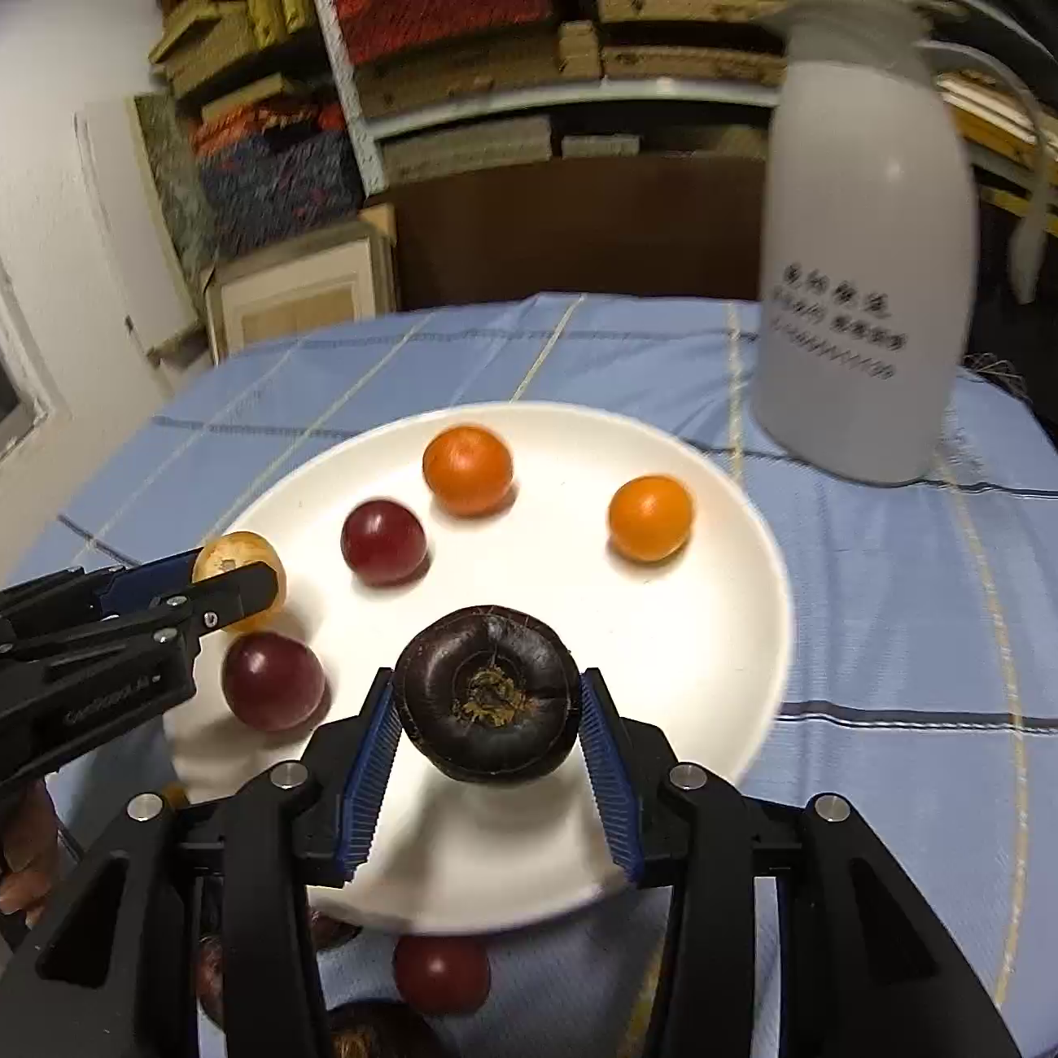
Edge to edge, the dark chestnut near x=485, y=684 spans 43 mm.
The dark chestnut near x=485, y=684 has a depth from the camera of 110 mm.
A string stretched from the red fruit near x=444, y=975 to the smaller orange near x=652, y=512 would measure 180 mm.
Measured in 3D, the distance from the white plate near x=688, y=640 to the dark chestnut near x=485, y=684 is 105 mm.
Of the white plate near x=688, y=640 and the red fruit near x=444, y=975, the one nearer the lens is the red fruit.
